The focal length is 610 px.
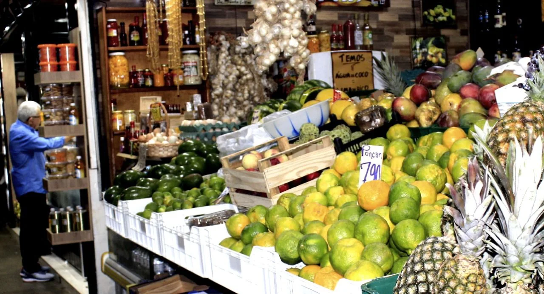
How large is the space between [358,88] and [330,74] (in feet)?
1.00

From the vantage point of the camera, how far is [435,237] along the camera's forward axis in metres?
1.46

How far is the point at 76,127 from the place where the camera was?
5.30 meters

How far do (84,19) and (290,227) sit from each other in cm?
358

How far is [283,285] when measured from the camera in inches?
81.3

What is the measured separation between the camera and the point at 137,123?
23.5 ft

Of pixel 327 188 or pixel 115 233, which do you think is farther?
pixel 115 233

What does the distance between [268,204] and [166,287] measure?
2.79 feet

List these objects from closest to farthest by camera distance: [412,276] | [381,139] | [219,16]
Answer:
[412,276] → [381,139] → [219,16]

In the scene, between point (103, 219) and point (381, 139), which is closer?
point (381, 139)

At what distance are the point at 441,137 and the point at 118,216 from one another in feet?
7.36

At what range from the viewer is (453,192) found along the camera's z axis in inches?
54.1

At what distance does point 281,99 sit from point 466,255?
129 inches

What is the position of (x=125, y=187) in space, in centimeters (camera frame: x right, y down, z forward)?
(-107, 30, 445)

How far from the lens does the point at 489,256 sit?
4.76 feet

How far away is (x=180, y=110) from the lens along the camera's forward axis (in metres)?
7.43

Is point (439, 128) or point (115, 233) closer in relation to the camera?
point (439, 128)

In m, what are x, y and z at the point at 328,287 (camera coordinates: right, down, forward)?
(0.17, 0.43, 1.88)

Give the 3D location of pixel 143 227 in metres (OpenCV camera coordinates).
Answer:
(-0.75, 0.47, 3.55)

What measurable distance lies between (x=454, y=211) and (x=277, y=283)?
2.90 ft

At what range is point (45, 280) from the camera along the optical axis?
6750 millimetres

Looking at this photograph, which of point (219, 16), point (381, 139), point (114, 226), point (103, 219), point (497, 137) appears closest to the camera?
point (497, 137)

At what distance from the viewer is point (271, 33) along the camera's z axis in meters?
4.41
